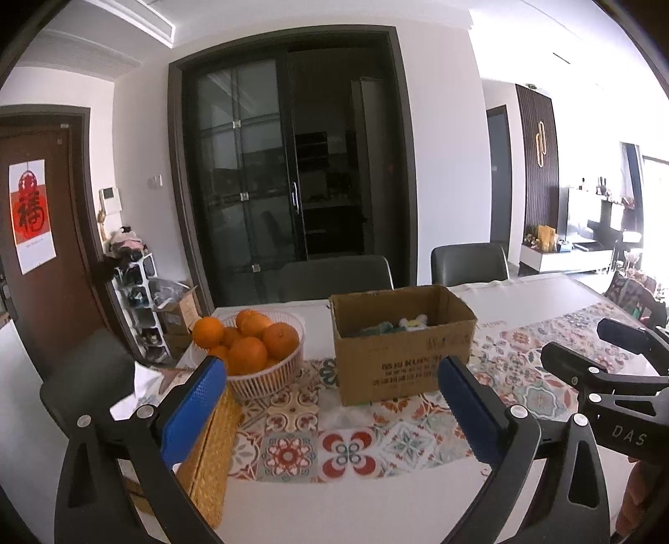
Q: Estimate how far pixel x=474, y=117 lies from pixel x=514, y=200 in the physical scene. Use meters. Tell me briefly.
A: About 1.68 metres.
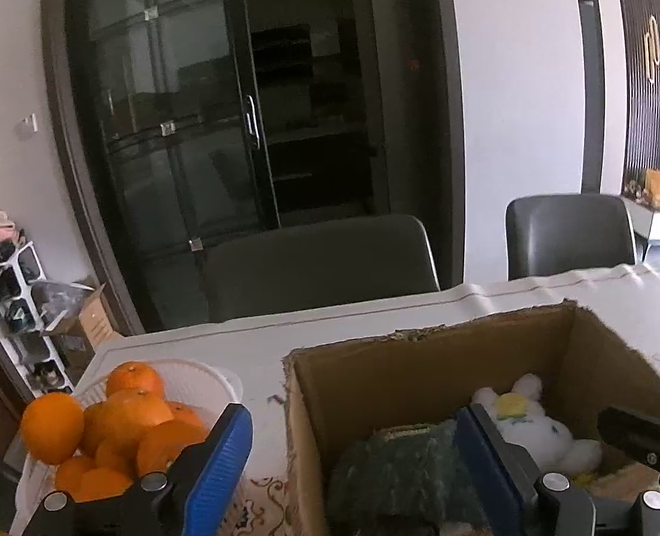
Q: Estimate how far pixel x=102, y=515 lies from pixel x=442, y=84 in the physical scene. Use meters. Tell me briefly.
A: About 1.45 metres.
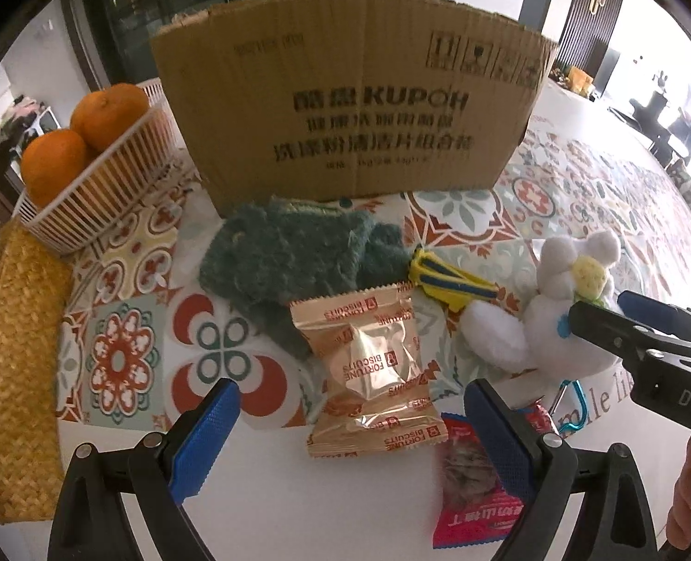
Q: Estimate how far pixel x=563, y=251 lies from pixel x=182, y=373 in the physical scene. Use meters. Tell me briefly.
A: About 0.24 metres.
